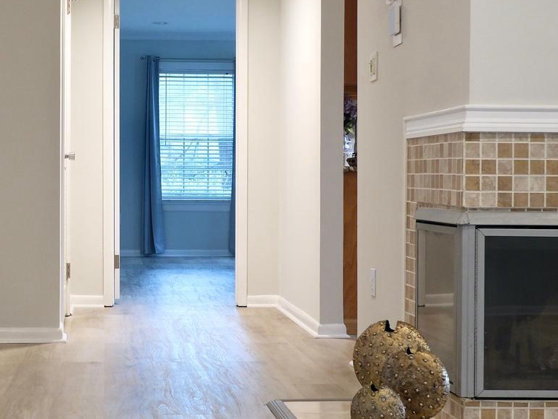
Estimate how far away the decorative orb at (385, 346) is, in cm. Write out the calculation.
Endpoints: (355, 375), (417, 329)
Real size ≈ 24.0 cm
Size in pixels = √((417 - 355)² + (375 - 329)²) = 77 px
Focal length ≈ 1110 px
Depth = focal length · real size / size in pixels = 1110 · 24.0 / 77 = 346.0 cm
